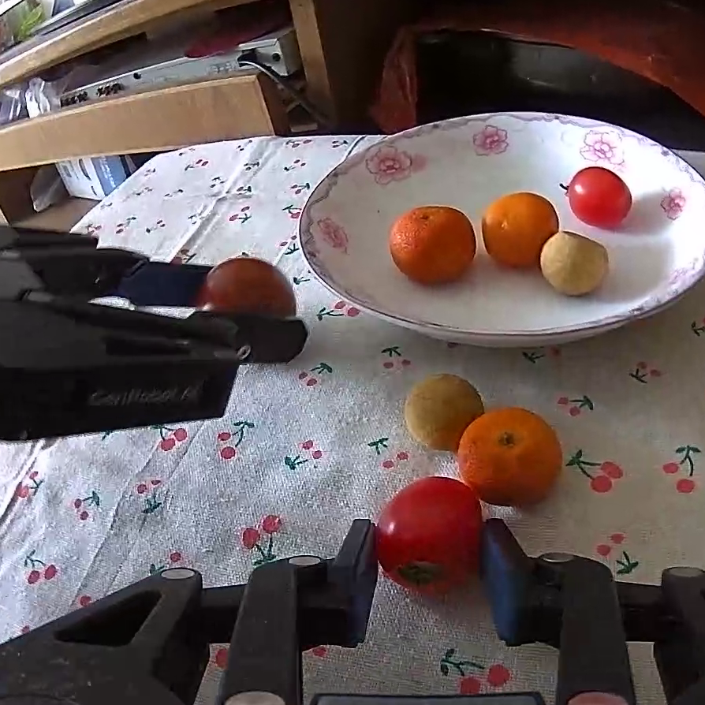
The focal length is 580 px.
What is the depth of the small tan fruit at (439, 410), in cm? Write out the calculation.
Actual size ≈ 2.5 cm
Edges: (418, 441), (463, 378)
Apparent size = √((463 − 418)² + (441 − 378)²) = 77 px
Distance from the camera = focal length × actual size ÷ apparent size = 580 × 2.5 ÷ 77 = 18.8 cm
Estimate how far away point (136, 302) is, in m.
0.208
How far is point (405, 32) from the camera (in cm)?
37.9
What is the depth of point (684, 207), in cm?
23.6
